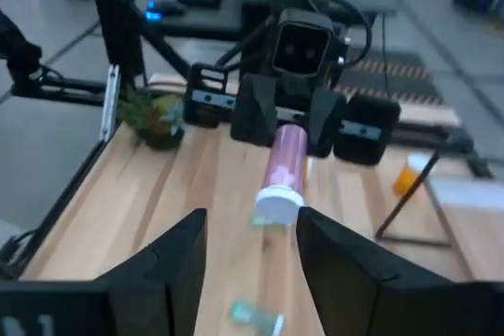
Q: how far to the bottle from the fingertips
Answer in inches. Roughly is fine.
A: About 3 in straight-line.
